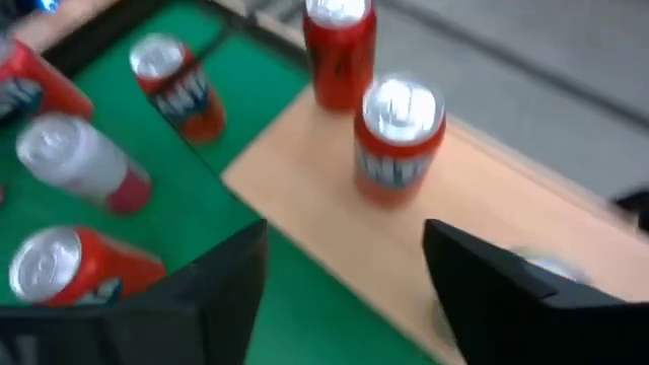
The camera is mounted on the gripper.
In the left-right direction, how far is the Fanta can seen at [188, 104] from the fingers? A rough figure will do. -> left 16 cm
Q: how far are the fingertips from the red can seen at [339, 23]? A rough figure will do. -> roughly 21 cm
